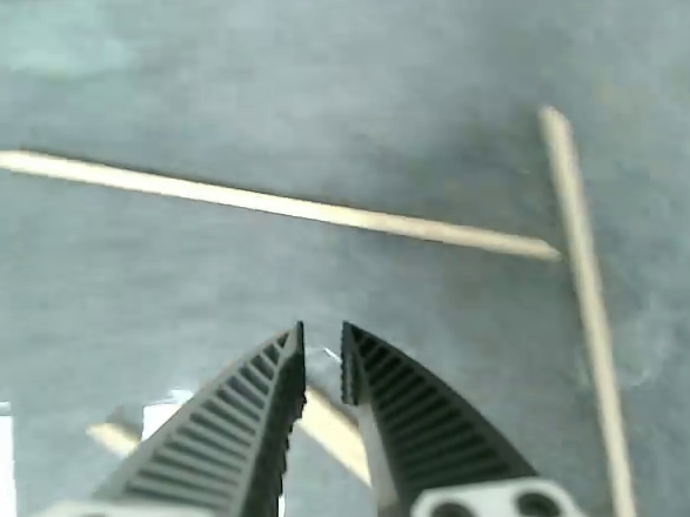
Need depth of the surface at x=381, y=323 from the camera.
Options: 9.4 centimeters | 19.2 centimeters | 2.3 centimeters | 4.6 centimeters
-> 19.2 centimeters
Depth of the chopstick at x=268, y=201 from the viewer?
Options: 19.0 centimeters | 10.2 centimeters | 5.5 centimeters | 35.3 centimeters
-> 19.0 centimeters
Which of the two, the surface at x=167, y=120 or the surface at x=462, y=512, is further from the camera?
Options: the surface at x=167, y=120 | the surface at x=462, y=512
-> the surface at x=167, y=120
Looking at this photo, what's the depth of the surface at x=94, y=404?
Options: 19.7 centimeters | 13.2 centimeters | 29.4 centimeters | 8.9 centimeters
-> 19.7 centimeters
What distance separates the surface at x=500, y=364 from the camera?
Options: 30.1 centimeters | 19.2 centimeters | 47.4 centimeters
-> 19.2 centimeters
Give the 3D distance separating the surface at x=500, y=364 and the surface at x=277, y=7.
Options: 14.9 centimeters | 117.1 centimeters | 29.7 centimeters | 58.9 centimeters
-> 14.9 centimeters
